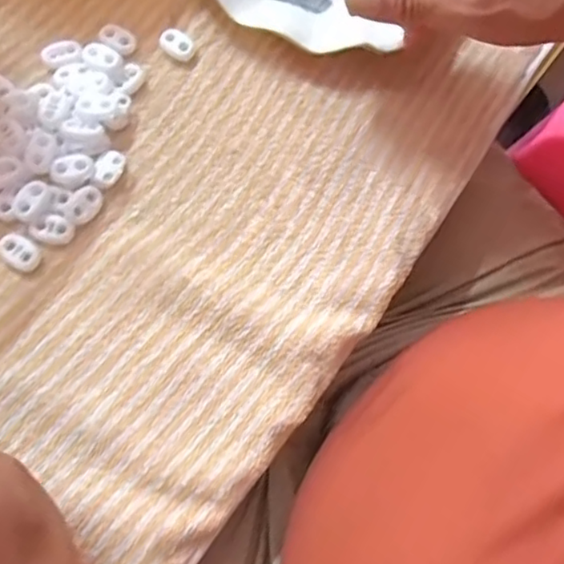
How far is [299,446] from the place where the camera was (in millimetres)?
370

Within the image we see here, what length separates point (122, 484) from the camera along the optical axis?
1.006 ft

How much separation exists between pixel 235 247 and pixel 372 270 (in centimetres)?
7.5

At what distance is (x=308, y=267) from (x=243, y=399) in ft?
0.257

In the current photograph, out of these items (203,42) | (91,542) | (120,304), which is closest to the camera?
(91,542)

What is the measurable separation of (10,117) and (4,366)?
0.429 ft

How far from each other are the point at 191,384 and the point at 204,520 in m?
0.063

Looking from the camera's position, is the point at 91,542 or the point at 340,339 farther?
the point at 340,339

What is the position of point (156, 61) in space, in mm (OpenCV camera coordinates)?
(-74, -130, 370)

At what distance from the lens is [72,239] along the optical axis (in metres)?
0.332

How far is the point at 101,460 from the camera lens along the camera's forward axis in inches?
12.14

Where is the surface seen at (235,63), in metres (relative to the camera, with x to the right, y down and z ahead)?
(-0.027, -0.130, 0.372)

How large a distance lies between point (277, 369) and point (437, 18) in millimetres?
188

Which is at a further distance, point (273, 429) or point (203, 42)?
point (203, 42)

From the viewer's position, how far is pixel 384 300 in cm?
34.4

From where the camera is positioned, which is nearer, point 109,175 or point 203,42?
point 109,175

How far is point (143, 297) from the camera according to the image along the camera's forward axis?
0.331 m

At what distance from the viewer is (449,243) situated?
16.46 inches

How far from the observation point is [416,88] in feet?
1.193

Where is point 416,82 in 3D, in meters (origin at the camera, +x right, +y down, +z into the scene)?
(0.078, -0.116, 0.362)

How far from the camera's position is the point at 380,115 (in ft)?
1.218

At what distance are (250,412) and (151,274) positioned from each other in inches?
3.41

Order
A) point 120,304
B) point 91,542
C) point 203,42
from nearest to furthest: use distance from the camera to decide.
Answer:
point 91,542, point 120,304, point 203,42
